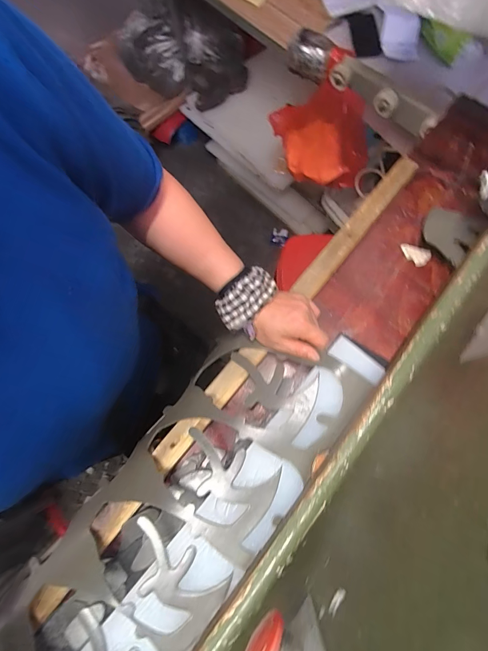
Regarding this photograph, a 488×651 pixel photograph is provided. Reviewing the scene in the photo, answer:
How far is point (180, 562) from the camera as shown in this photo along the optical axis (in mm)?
375

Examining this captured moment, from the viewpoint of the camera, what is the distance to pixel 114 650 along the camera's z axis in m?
0.36

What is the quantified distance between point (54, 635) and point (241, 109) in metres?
1.48

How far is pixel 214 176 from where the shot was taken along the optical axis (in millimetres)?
1546

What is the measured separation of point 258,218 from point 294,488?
1367mm

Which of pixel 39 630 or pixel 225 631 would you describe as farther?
pixel 39 630

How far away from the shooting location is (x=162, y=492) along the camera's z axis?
1.320 feet

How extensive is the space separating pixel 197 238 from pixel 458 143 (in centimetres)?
49.8

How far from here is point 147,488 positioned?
407 millimetres

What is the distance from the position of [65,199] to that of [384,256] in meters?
0.44

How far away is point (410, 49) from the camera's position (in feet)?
2.73

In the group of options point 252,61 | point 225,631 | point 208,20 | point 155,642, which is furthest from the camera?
point 252,61

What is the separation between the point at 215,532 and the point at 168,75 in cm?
153.9

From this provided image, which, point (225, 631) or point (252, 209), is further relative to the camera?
point (252, 209)

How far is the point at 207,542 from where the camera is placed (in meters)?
0.38

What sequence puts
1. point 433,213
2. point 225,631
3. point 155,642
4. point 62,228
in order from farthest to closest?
point 433,213, point 155,642, point 225,631, point 62,228

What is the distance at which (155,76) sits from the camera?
130.8 centimetres

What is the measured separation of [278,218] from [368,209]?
105.4 centimetres

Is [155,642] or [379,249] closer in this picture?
[155,642]

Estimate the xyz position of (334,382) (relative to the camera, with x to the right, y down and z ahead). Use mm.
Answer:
(117, 72, 417)

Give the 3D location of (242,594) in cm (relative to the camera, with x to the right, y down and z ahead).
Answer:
(0.0, 26.2, 33.2)

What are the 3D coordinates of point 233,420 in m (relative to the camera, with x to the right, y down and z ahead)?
(-0.010, 0.116, 0.415)

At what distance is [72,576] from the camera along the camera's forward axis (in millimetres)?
390
